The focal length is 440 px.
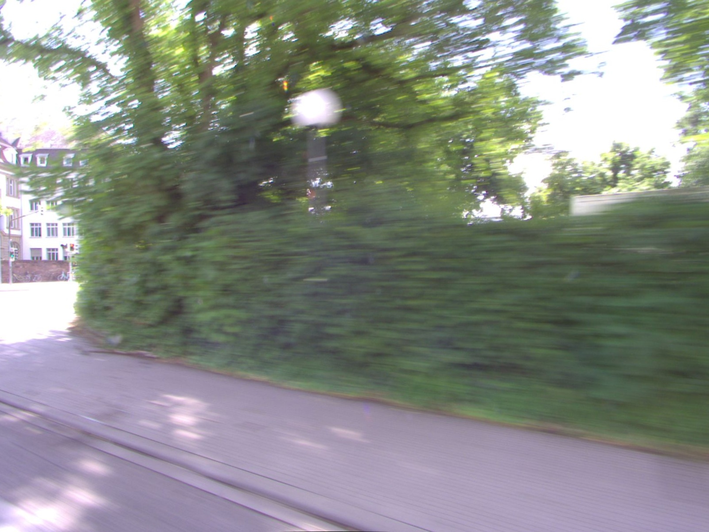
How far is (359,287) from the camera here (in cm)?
518

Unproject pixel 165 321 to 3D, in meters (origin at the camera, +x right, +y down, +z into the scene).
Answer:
(-3.25, 0.92, 7.32)

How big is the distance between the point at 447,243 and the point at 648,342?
1915mm

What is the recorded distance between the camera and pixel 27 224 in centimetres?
6047

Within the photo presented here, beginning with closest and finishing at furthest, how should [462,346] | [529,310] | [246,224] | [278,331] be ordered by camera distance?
[529,310]
[462,346]
[278,331]
[246,224]

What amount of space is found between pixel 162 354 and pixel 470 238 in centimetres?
532

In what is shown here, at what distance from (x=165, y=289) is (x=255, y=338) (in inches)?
85.3

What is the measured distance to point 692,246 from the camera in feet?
12.0

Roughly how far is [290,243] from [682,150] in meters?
4.09

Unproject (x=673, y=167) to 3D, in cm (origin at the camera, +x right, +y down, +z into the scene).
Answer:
(2387, -711, 3402)

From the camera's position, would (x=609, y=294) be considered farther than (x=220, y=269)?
No

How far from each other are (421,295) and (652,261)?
204cm

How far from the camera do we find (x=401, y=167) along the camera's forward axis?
572 centimetres

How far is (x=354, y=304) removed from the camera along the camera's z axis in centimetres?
506

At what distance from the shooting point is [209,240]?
6.59 metres

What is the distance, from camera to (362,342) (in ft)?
16.6

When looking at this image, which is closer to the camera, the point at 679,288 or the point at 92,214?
the point at 679,288

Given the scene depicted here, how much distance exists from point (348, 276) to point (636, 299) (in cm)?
285

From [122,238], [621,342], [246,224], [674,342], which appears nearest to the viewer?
[674,342]

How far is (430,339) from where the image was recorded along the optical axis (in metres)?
4.82

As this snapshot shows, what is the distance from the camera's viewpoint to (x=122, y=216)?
7.51 meters

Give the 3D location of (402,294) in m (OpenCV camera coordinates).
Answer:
(0.53, 0.31, 4.91)

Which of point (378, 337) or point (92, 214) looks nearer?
point (378, 337)
